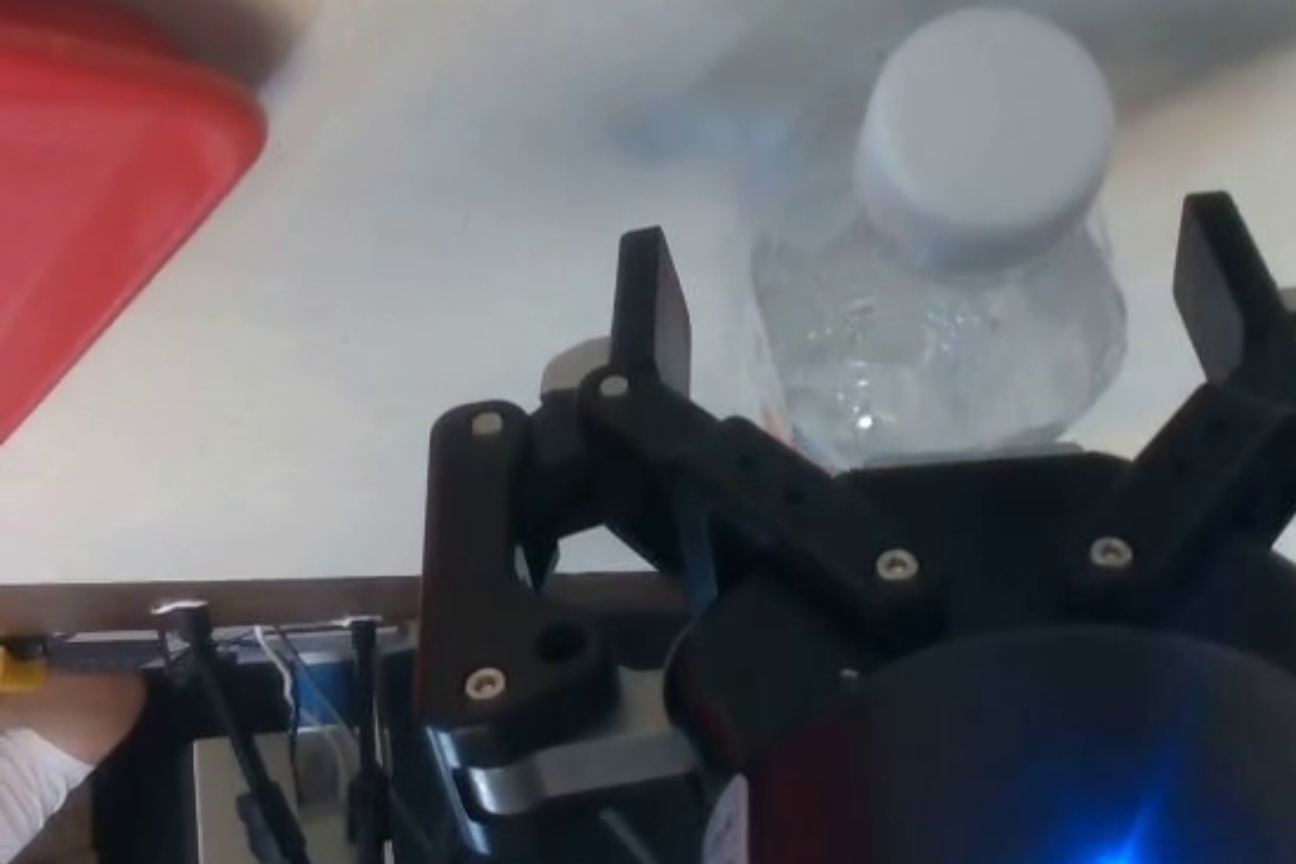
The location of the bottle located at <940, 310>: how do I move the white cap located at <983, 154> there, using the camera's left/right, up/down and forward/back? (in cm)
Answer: 0.1 left, 1.7 down, 3.2 forward
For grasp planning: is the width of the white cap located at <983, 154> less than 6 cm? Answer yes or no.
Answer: Yes.
